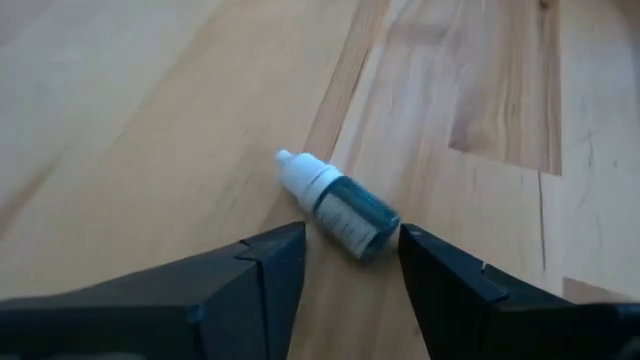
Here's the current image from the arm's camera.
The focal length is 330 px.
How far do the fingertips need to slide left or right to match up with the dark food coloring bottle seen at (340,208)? From here, 0.6 cm left.
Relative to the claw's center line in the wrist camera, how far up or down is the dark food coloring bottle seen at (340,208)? Offset is 1.2 cm up.
